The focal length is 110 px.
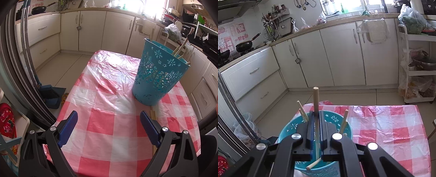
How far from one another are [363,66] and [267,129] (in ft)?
3.904

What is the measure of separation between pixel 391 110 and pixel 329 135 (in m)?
0.366

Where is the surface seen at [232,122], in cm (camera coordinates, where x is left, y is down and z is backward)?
(93.8, 35.8, -80.0)

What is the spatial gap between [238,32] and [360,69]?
1879 millimetres

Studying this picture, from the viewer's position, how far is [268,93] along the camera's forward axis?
4.274 feet

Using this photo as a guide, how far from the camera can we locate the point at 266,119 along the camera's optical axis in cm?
118.7

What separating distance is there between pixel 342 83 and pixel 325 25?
0.657 metres

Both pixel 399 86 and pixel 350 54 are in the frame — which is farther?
pixel 350 54

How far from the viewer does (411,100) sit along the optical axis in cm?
79.0

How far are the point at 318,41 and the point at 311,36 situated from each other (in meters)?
0.097

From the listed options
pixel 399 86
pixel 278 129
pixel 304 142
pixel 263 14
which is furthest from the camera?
pixel 263 14

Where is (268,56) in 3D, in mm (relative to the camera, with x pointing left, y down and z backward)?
(728, -403, -1250)

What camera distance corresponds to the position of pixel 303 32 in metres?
1.072

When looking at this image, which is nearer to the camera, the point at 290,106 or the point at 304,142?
the point at 304,142

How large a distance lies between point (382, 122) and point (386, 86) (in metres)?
0.903

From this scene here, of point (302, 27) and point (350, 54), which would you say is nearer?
point (350, 54)

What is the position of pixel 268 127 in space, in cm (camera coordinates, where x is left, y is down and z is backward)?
(63.2, 43.5, -105.9)

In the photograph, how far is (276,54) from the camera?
132.8 centimetres

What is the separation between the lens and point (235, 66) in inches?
32.58

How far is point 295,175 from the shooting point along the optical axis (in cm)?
23.7

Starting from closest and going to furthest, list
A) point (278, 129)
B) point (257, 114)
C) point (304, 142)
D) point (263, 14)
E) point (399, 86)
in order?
point (304, 142)
point (399, 86)
point (278, 129)
point (257, 114)
point (263, 14)

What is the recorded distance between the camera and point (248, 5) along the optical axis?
3.245 ft

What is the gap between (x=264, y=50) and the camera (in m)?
1.183
